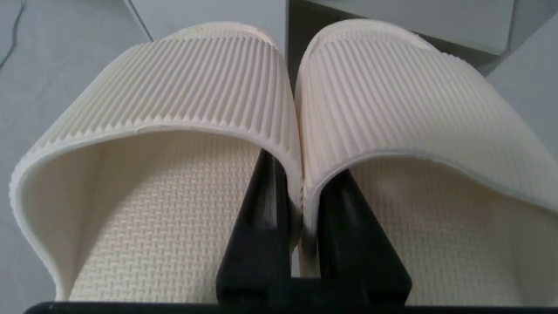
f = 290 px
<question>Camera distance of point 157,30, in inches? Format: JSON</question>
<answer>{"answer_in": 14.2}</answer>
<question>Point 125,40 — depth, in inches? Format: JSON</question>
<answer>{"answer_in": 17.3}</answer>
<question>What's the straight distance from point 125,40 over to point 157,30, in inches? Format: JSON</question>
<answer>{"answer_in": 4.6}</answer>
